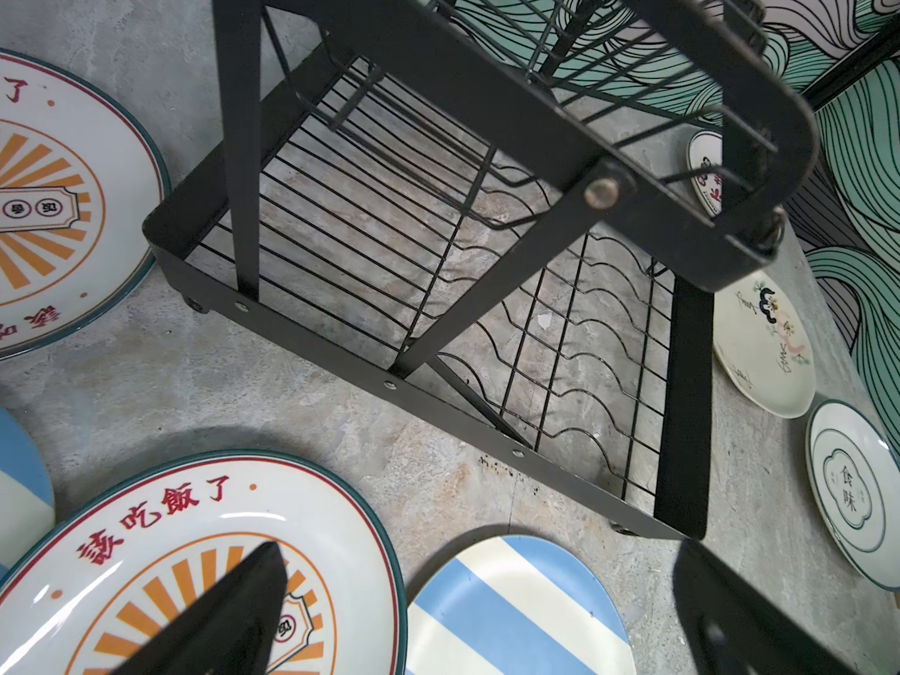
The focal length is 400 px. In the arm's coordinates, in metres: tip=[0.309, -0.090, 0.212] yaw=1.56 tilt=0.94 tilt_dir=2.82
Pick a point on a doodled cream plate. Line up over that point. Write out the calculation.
Doodled cream plate: at (114, 574)
Going straight down, the gripper lands at: (358, 534)
Offset right in the image ≈ -0.121 m
Offset up in the image ≈ -0.015 m
Image right, in the arm's axes = (cos(yaw), sin(yaw)) = (cos(1.56), sin(1.56)) = (0.011, 1.000)
Image up, in the arm's axes = (-sin(yaw), cos(yaw)) = (-1.000, 0.011)
Move = offset right × image right + offset up × image up = -0.121 × (0.011, 1.000) + (-0.015) × (-1.000, 0.011) = (0.014, -0.121) m
New position = tip + move = (0.309, -0.090) + (0.014, -0.121) = (0.323, -0.211) m
Distance to move = √(0.014² + (-0.121)²) = 0.122 m
Lined up to begin with (within 0.02 m)? 0.122 ≥ 0.02, so no
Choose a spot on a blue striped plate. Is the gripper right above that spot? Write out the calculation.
Blue striped plate: at (513, 611)
Going straight down, the gripper lands at: (358, 534)
Offset right in the image ≈ 0.117 m
Offset up in the image ≈ -0.050 m
Image right, in the arm's axes = (cos(yaw), sin(yaw)) = (cos(1.56), sin(1.56)) = (0.011, 1.000)
Image up, in the arm's axes = (-sin(yaw), cos(yaw)) = (-1.000, 0.011)
Move = offset right × image right + offset up × image up = 0.117 × (0.011, 1.000) + (-0.050) × (-1.000, 0.011) = (0.051, 0.116) m
New position = tip + move = (0.309, -0.090) + (0.051, 0.116) = (0.360, 0.026) m
Distance to move = √(0.051² + 0.116²) = 0.127 m
Lined up (within 0.02 m)? 0.127 ≥ 0.02, so no
